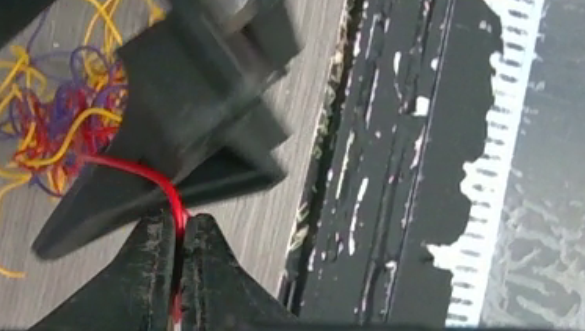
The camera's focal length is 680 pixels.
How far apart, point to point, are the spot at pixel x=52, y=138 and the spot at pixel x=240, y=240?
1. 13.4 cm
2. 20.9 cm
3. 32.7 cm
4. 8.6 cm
1.
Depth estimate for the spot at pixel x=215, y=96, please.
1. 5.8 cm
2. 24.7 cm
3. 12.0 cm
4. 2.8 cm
3.
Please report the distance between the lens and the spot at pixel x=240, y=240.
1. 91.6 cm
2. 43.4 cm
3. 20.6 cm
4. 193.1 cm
2.
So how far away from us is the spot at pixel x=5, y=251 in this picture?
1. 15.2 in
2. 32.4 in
1.
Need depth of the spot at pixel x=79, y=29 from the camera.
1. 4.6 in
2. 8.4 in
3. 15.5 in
3.
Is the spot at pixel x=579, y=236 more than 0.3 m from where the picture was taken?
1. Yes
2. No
1.
